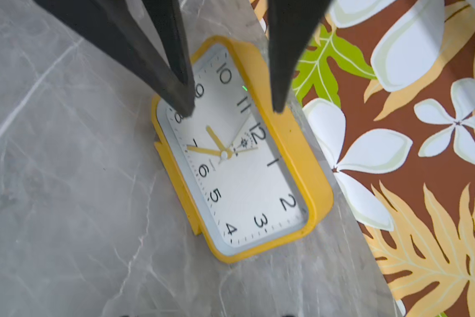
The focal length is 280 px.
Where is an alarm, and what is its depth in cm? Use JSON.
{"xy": [245, 181], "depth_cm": 19.9}
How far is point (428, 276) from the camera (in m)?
0.41
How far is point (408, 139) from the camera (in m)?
0.40
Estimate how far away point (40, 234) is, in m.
0.18
